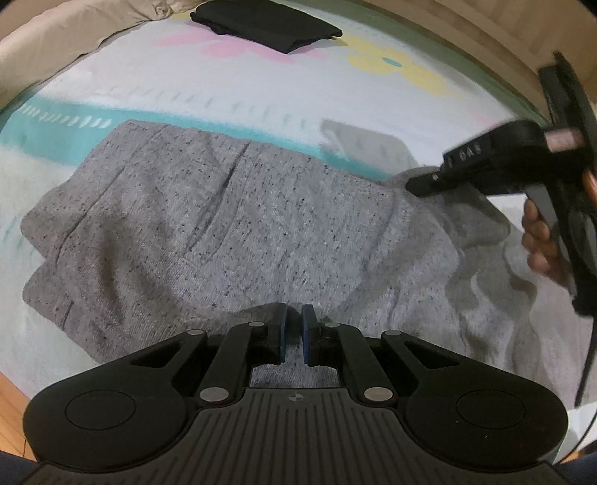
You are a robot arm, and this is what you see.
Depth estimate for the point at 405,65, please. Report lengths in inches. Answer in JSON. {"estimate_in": 20.9}
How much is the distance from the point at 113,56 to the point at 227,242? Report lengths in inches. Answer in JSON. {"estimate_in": 17.9}
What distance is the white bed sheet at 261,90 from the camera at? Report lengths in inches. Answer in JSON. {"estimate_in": 12.1}
